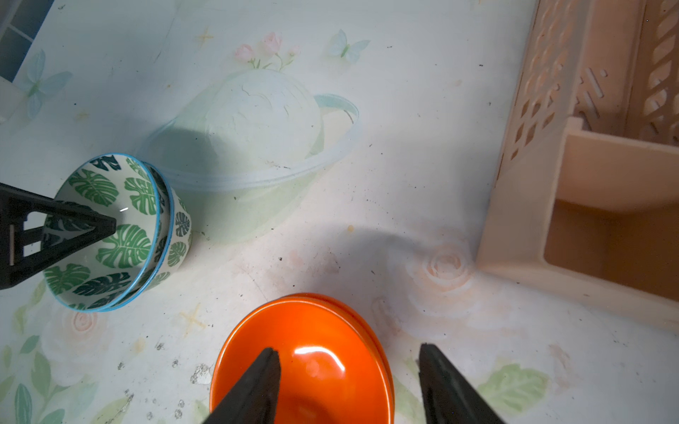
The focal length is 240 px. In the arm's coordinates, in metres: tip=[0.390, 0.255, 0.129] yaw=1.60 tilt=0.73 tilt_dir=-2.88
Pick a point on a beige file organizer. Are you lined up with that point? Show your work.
Beige file organizer: pixel (606, 184)
Going straight down, the gripper lands at: (357, 329)
Gap right in the picture: about 0.148 m
Gap up in the picture: about 0.080 m
Picture right, in the arm's axes = (cos(yaw), sin(yaw)) = (cos(1.60), sin(1.60)) = (-0.029, 1.000)
Picture up, in the arm's axes = (-sin(yaw), cos(yaw)) = (-1.000, -0.029)
Move = gap right * picture right + gap up * picture up = 0.148 * (-0.029, 1.000) + 0.080 * (-1.000, -0.029) = (-0.084, 0.146) m
New position = tip + move = (0.390, 0.255) + (-0.084, 0.146) = (0.306, 0.401) m
Length of the move = sqrt((-0.084)^2 + 0.146^2) = 0.168 m
Lined up (within 0.02 m)? 0.168 >= 0.02, so no
